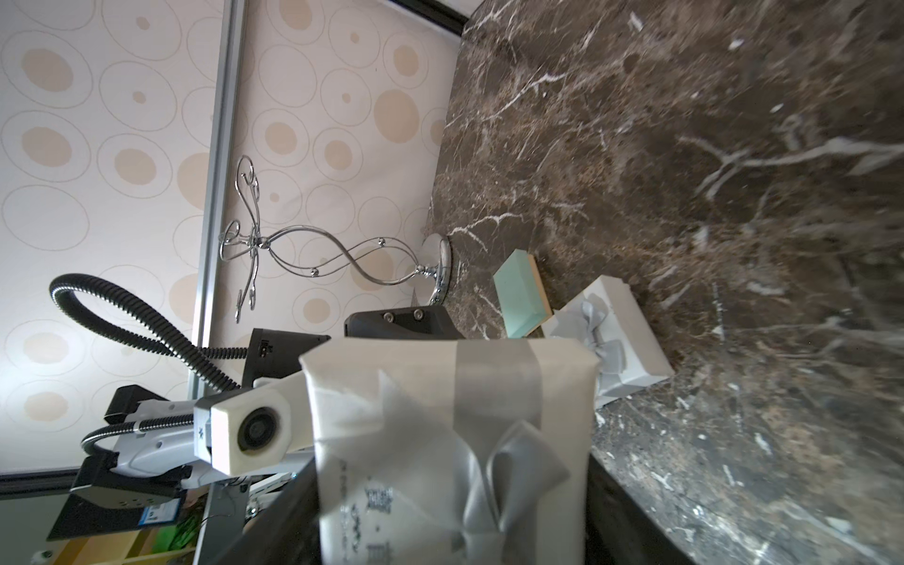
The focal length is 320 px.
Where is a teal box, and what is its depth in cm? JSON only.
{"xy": [519, 287], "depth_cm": 34.2}
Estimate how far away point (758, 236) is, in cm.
18.8
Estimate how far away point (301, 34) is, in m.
0.626
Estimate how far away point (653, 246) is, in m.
0.244
